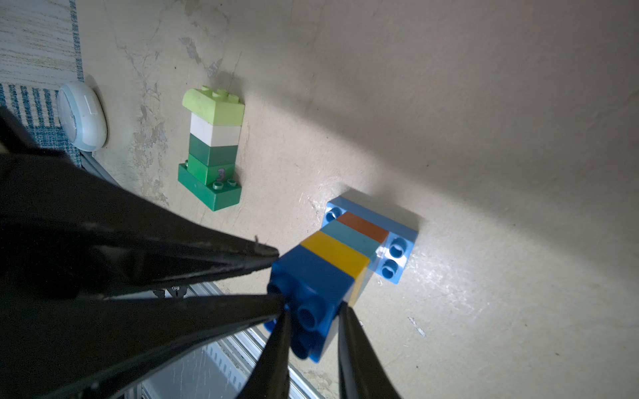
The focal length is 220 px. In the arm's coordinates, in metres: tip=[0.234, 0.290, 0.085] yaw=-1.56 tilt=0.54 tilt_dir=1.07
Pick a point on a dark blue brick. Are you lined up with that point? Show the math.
Dark blue brick: at (311, 276)
Going straight down, the gripper lands at: (317, 325)
Error right in the picture ~ -0.003 m
Error up in the picture ~ 0.021 m
Picture right, in the arm's axes = (cos(yaw), sin(yaw)) = (cos(-1.56), sin(-1.56)) = (0.011, -1.000)
Picture up, in the arm's axes = (-sin(yaw), cos(yaw)) = (1.000, 0.011)
Move = error right * picture right + error up * picture up = -0.003 * (0.011, -1.000) + 0.021 * (1.000, 0.011) = (0.021, 0.003) m
Goal = tip + move = (0.234, 0.290) + (0.021, 0.003) = (0.255, 0.293) m
Distance to move = sqrt(0.021**2 + 0.003**2) = 0.021 m
Lined up (within 0.02 m)? 0.021 >= 0.02, so no
